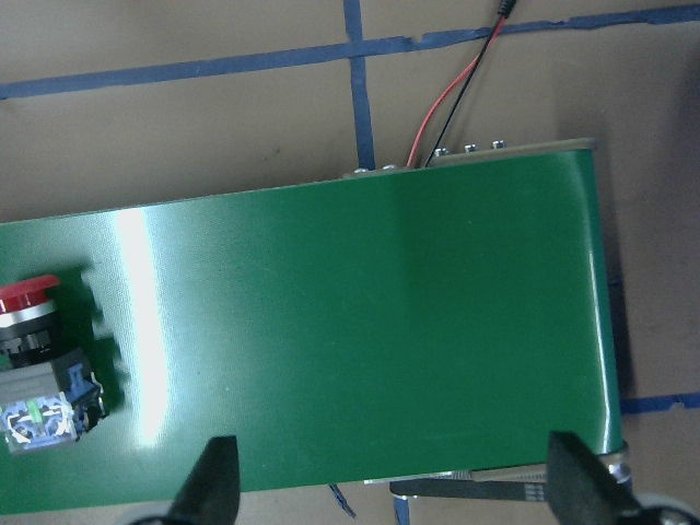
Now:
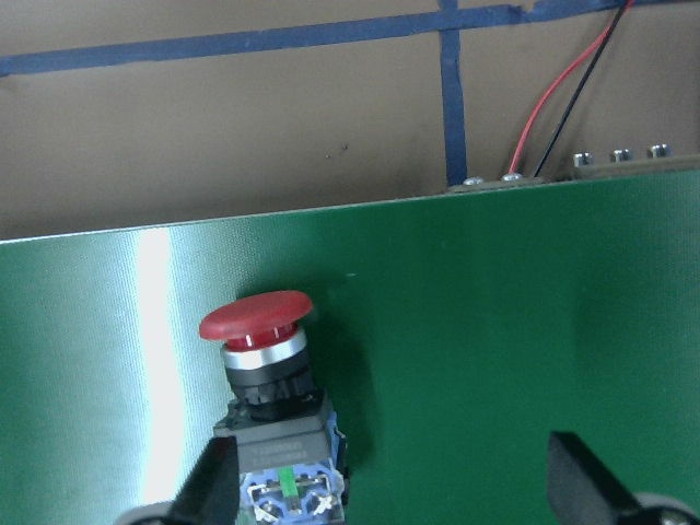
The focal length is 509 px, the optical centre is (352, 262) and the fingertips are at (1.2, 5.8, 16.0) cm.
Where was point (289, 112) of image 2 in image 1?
[232, 123]
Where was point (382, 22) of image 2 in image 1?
[303, 51]
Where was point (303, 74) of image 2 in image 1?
[242, 94]
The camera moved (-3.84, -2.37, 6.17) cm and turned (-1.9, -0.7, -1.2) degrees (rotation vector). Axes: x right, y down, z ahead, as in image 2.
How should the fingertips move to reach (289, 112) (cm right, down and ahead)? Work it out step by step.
Same point in image 1: (232, 123)
Lens distortion: small
With the camera's turn undone = (232, 123) rotated by (1.9, 0.7, 1.2) degrees = (241, 103)
Disparity in x = 241 − 289 = -48 px
Pixels from centre = 241 − 352 = -111 px
Depth = (focal length × move right − pixels from centre × move ahead) / disparity = (509 × (-3.84) − (-111) × 6.17) / (-48) = (-1954.56 − (-684.87)) / (-48) = -1269.69 / (-48) = 26.5 cm
Right of the camera = (x − centre x) × depth / focal length = (289 − 352) × 26.5 / 509 = -3.3 cm
Down from the camera = (y − centre y) × depth / focal length = (112 − 262) × 26.5 / 509 = -7.8 cm
From the fingertips = (right, down, depth) − fingertips = (-3.3, -7.8, 26.5) − (1.2, 5.8, 16.0) = (-4.5, -13.6, 10.5) cm
If I closed now, would that point be between the fingertips? no
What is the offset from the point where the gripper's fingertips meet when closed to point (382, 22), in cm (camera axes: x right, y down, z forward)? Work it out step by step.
Same point in image 1: (303, 51)
Lens distortion: small
With the camera's turn undone = (303, 51) rotated by (1.9, 0.7, 1.2) degrees = (313, 30)
Disparity in x = 313 − 382 = -69 px
Pixels from centre = 313 − 352 = -39 px
Depth = (focal length × move right − pixels from centre × move ahead) / disparity = (509 × (-3.84) − (-39) × 6.17) / (-69) = (-1954.56 − (-240.63)) / (-69) = -1713.93 / (-69) = 24.8 cm
Right of the camera = (x − centre x) × depth / focal length = (382 − 352) × 24.8 / 509 = 1.5 cm
Down from the camera = (y − centre y) × depth / focal length = (22 − 262) × 24.8 / 509 = -11.7 cm
From the fingertips = (right, down, depth) − fingertips = (1.5, -11.7, 24.8) − (1.2, 5.8, 16.0) = (0.3, -17.5, 8.8) cm
If I closed now, would that point be between the fingertips? no
